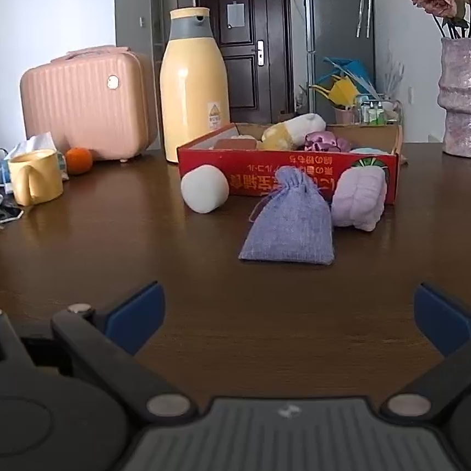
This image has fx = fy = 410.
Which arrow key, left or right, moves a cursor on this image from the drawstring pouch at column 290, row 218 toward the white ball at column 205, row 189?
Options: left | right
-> left
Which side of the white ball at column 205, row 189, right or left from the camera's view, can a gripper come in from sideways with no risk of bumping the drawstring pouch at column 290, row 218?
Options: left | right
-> left
